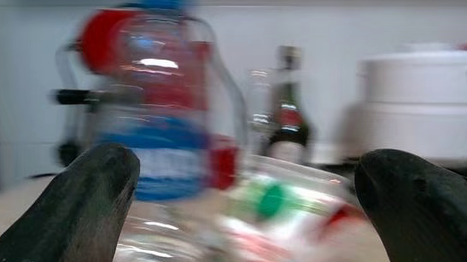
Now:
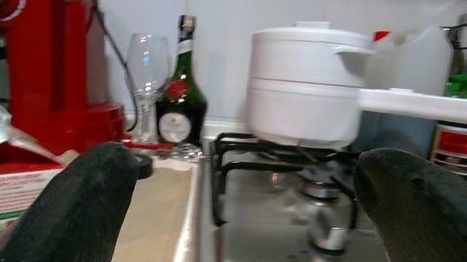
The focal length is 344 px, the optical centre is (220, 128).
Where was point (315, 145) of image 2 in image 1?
[446, 162]
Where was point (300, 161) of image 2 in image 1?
hidden
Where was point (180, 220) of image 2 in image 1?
hidden
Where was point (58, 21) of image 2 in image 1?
hidden
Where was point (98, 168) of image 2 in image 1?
on the gripper
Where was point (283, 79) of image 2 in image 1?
[410, 102]
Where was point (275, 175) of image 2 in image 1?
hidden
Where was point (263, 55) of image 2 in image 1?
[383, 80]
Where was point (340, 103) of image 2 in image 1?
out of view
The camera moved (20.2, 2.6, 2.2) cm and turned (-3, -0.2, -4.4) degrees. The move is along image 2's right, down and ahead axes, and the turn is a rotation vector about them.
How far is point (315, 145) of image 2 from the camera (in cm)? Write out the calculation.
Same point in image 1: (446, 162)
Lens distortion: small
Corrected for the turn = (446, 162) rotated by (3, 0.2, 4.4) degrees = (444, 161)
Disparity in x = 444 − 315 = 129 px
Pixels from centre = 444 − 220 = 224 px
Depth = (focal length × move right − pixels from centre × move ahead) ÷ disparity = (344 × 20.2 − 224 × 2.2) ÷ 129 = (6948.8 − 492.8) ÷ 129 = 6456 ÷ 129 = 50.0 cm
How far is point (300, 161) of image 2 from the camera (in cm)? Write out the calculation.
Same point in image 1: hidden, so can't triangulate
Depth by eye ≈ 49.4 cm
